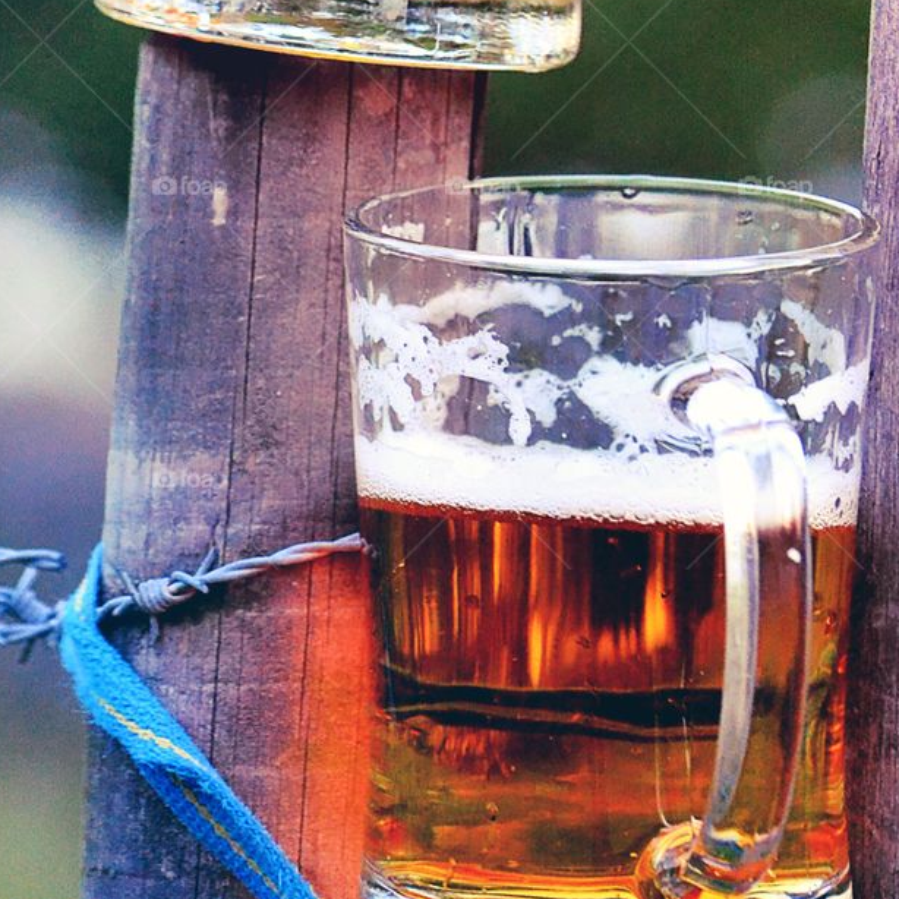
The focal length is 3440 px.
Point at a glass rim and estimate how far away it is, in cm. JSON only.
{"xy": [624, 267], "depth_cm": 54.0}
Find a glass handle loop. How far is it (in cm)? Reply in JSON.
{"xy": [748, 647], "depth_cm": 51.8}
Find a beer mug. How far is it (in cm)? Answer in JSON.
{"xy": [609, 583], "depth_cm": 54.1}
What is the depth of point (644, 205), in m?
0.59
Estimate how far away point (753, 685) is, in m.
0.52
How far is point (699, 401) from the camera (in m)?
0.54
